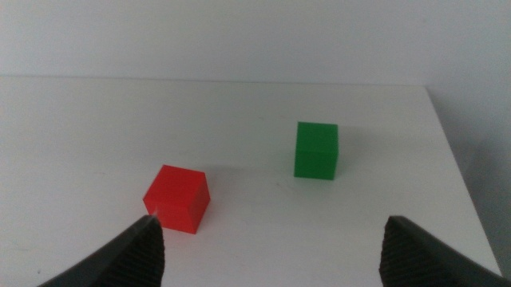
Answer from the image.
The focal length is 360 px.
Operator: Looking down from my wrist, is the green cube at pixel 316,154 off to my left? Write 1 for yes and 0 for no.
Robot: 0
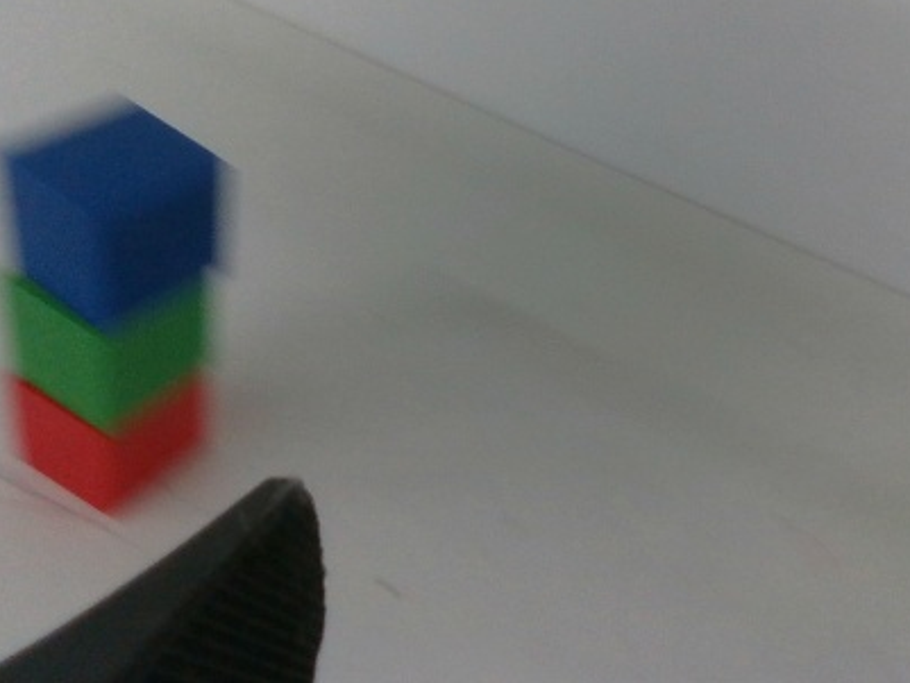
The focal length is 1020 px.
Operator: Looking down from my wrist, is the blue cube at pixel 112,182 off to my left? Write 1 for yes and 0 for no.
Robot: 1
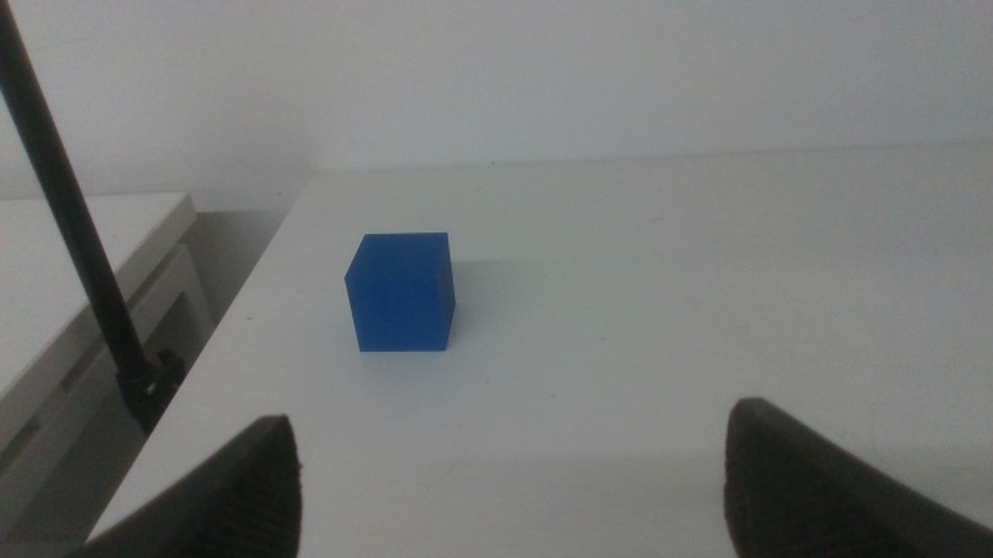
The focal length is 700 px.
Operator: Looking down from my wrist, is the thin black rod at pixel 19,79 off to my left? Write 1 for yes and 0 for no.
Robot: 1
